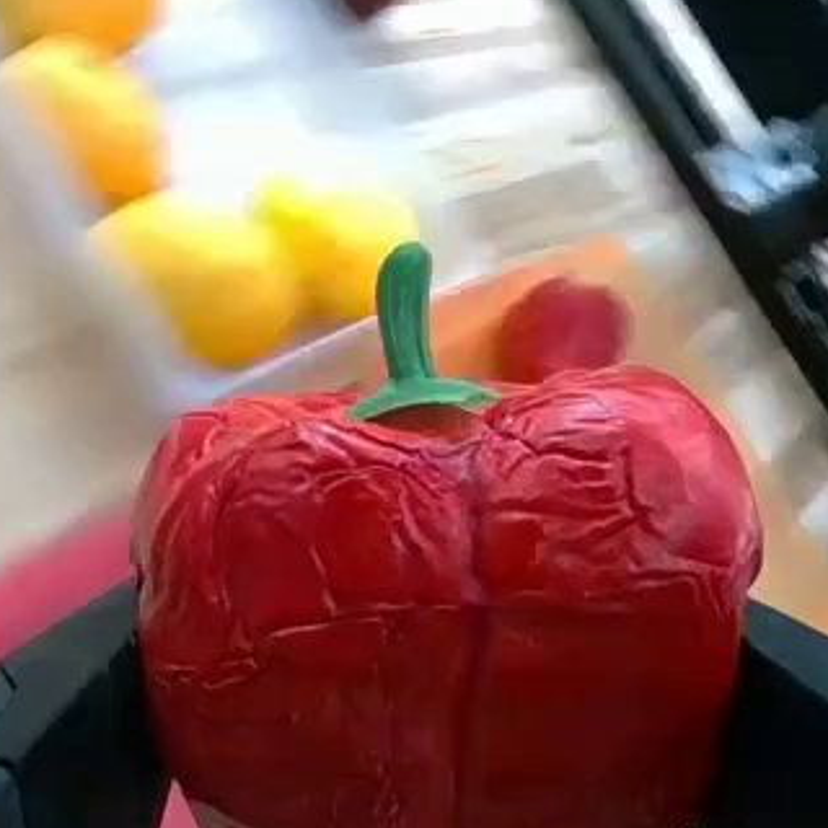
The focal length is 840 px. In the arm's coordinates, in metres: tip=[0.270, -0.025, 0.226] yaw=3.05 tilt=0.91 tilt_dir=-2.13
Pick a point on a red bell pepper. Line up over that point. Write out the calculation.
Red bell pepper: at (441, 642)
Where the gripper would land: (419, 603)
Gap right in the picture ≈ -0.019 m, ignoring height (the point only appears right of the landing spot because of the viewpoint)
Gap up in the picture ≈ -0.013 m
Picture right, in the arm's axes = (cos(yaw), sin(yaw)) = (cos(3.05), sin(3.05)) = (-0.996, 0.091)
Picture up, in the arm's axes = (-sin(yaw), cos(yaw)) = (-0.091, -0.996)
Move = gap right × picture right + gap up × picture up = -0.019 × (-0.996, 0.091) + (-0.013) × (-0.091, -0.996) = (0.020, 0.011) m
Target = tip + move = (0.270, -0.025) + (0.020, 0.011) = (0.290, -0.014) m
Distance to move = √(0.020² + 0.011²) = 0.023 m
Lined up already (within 0.02 m)? 0.023 ≥ 0.02, so no
